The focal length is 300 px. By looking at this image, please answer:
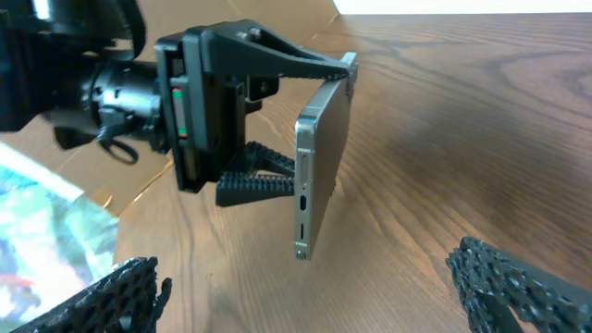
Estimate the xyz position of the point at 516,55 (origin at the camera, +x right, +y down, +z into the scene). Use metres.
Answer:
(0.270, -0.133, 0.358)

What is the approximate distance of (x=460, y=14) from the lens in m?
0.477

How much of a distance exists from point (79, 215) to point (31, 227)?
0.103 metres

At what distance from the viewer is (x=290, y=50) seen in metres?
0.173

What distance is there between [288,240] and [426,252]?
17.0 cm

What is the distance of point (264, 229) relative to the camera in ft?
1.385

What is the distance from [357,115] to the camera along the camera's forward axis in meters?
0.468

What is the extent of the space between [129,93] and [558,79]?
396mm

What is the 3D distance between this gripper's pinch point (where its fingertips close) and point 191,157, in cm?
11.9

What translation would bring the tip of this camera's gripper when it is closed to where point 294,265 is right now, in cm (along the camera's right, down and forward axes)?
(0.2, 8.2, 25.6)

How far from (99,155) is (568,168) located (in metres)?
0.842

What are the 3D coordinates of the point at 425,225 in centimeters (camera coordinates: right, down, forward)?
(12.8, 5.9, 29.0)

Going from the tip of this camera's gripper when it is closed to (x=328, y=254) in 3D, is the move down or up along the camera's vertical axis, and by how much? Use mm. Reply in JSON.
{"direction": "down", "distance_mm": 65}

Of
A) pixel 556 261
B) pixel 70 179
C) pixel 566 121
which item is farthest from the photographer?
pixel 70 179

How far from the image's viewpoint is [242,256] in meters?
0.411

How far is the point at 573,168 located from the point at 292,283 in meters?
0.281

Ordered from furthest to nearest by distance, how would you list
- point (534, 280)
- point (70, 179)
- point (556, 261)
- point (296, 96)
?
point (70, 179) > point (296, 96) > point (556, 261) > point (534, 280)

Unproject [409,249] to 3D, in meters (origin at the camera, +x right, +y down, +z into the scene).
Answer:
(0.110, 0.080, 0.284)

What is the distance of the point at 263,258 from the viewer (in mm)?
386

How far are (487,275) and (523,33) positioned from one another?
1.409 feet

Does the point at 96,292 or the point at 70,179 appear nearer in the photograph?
the point at 96,292

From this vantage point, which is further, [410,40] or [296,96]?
[296,96]

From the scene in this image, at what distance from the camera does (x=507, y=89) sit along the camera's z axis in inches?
13.20

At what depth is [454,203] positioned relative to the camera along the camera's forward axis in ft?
0.940

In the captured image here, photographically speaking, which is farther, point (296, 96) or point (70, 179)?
point (70, 179)

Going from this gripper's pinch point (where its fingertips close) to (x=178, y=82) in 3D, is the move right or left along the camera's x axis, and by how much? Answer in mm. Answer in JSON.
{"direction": "left", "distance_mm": 60}

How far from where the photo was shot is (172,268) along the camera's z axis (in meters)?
0.489
